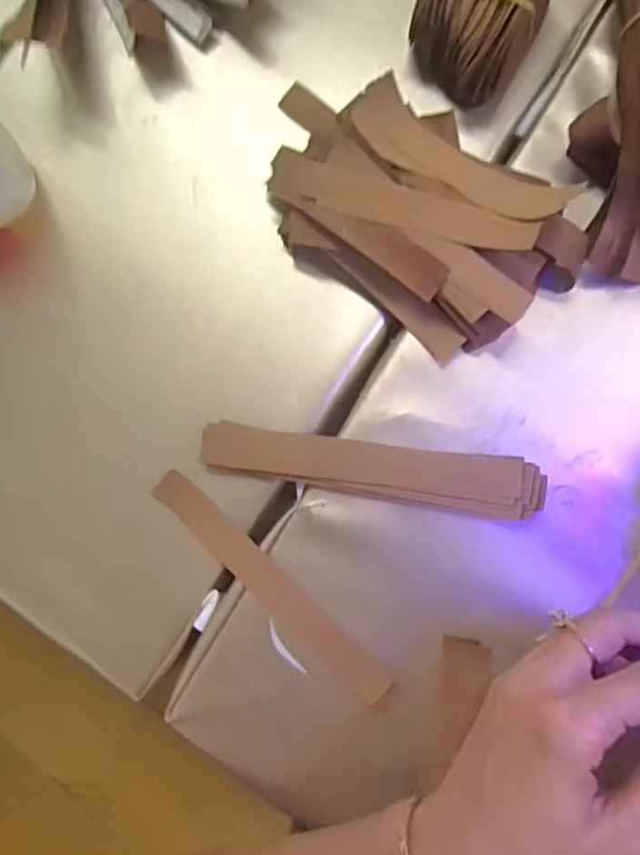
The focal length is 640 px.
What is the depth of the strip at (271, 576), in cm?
34.8
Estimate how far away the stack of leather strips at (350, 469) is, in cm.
34.0
